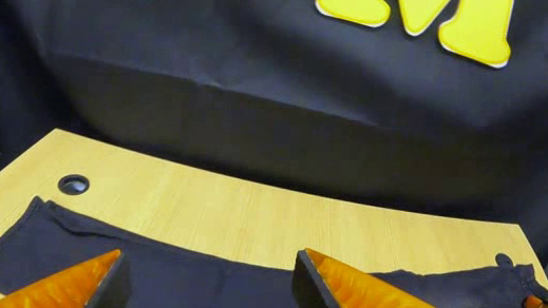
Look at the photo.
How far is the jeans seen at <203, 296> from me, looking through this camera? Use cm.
Approx. 35.0 cm.

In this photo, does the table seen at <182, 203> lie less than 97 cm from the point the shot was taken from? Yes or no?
Yes.

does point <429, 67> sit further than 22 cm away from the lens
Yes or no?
Yes.

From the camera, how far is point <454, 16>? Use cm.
Approx. 42.3 cm.

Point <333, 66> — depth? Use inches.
Approx. 19.1 in.

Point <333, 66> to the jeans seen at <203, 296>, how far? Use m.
Approx. 0.398 m.

